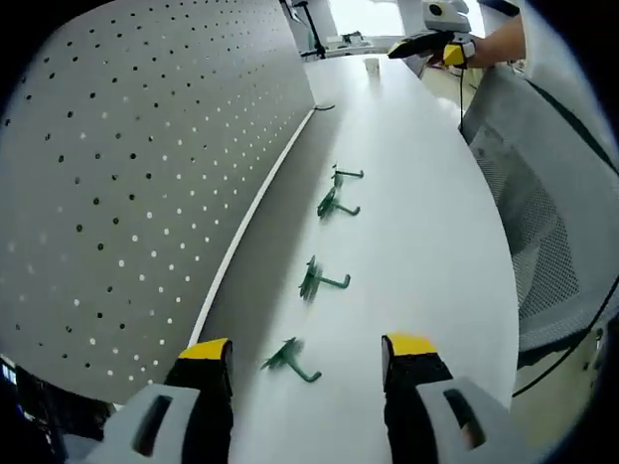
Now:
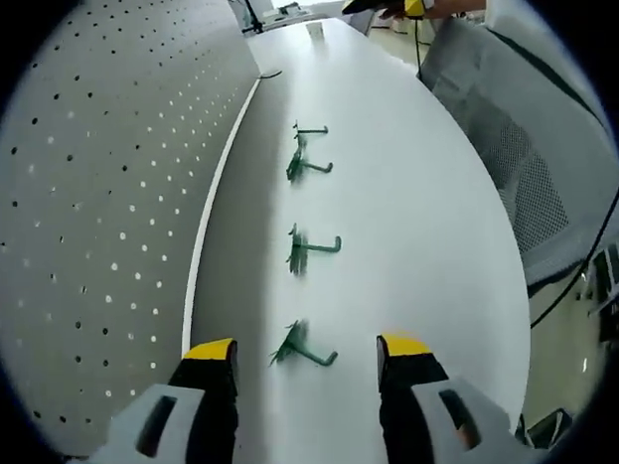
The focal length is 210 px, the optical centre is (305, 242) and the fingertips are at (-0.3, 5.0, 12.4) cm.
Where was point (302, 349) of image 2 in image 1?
[292, 363]
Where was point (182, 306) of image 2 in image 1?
[194, 320]
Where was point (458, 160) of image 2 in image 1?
[479, 221]
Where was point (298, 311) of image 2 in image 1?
[298, 331]
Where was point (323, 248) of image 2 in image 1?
[333, 283]
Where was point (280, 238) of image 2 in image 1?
[299, 266]
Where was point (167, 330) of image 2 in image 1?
[176, 336]
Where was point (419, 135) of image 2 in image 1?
[447, 192]
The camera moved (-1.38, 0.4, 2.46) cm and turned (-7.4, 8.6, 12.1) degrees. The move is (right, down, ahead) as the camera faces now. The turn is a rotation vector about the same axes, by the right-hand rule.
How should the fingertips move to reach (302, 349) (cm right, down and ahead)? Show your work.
Same point in image 1: (292, 363)
Lens distortion: too large to triangulate
Depth by eye ≈ 15.6 cm
Right of the camera ≈ -0.2 cm
Down from the camera ≈ 8.8 cm
From the fingertips = (right, down, depth) − fingertips = (-0.2, 8.8, 15.6) − (-0.3, 5.0, 12.4) = (0.1, 3.8, 3.2) cm
Between the fingers? no
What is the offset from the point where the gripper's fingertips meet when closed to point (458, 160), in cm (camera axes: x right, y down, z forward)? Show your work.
Same point in image 1: (479, 221)
Lens distortion: large, but it has little effect on this depth
Without the rotation = (479, 221) rotated by (7.4, -8.6, -12.1) degrees = (426, 166)
Shift in x = 426 − 458 = -32 px
Pixels from centre = 426 − 305 = 121 px
Depth = (focal length × move right − pixels from centre × move ahead) / shift = (210 × (-1.38) − 121 × 2.46) / (-32) = (-289.8 − 297.66) / (-32) = -587.46 / (-32) = 18.4 cm
Right of the camera ≈ 18.0 cm
Down from the camera ≈ -9.6 cm
From the fingertips = (right, down, depth) − fingertips = (18.0, -9.6, 18.4) − (-0.3, 5.0, 12.4) = (18.3, -14.6, 6.0) cm
Between the fingers? no
